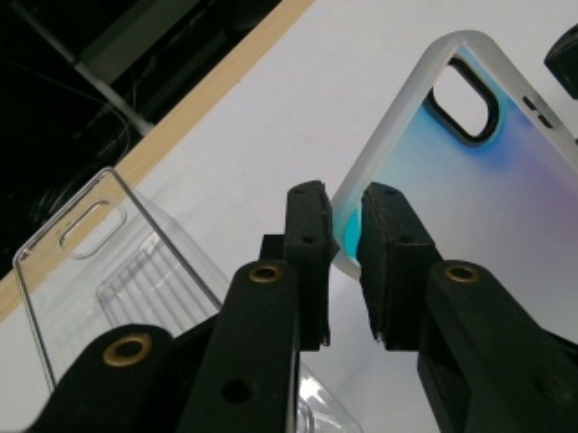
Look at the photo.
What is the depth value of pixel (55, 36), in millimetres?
approx. 1368mm
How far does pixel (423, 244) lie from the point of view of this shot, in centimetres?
approx. 7cm
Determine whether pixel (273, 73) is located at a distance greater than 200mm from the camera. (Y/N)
Y
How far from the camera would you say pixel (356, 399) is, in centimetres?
approx. 21cm
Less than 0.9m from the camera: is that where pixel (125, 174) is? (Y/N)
Y
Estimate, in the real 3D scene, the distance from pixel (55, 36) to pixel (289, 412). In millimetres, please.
approx. 1657mm
